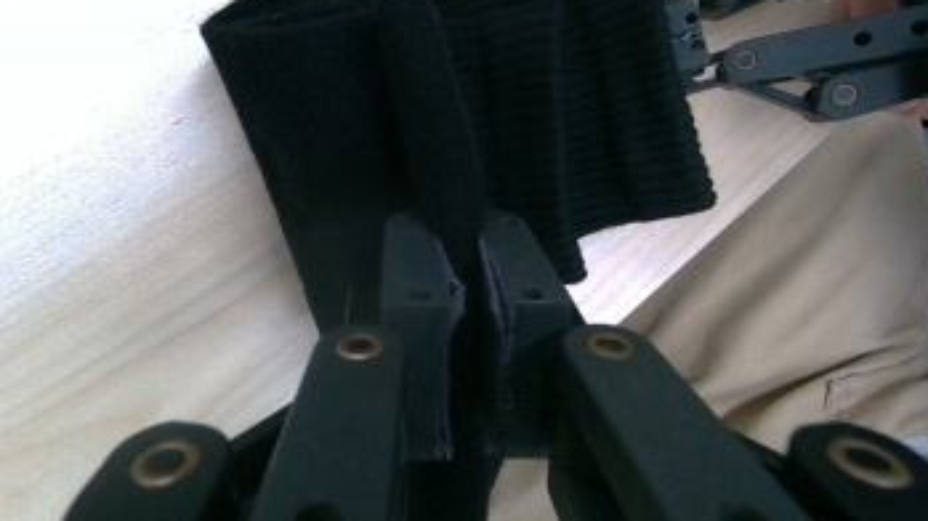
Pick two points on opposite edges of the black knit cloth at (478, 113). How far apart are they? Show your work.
Physical size ≈ 9.6 cm
Endpoints: (260, 167), (673, 65)
Apparent size = √((673 - 260)² + (167 - 65)²) = 425 px
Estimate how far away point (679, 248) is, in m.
0.202
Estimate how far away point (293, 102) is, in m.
0.105
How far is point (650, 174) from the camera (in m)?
0.141
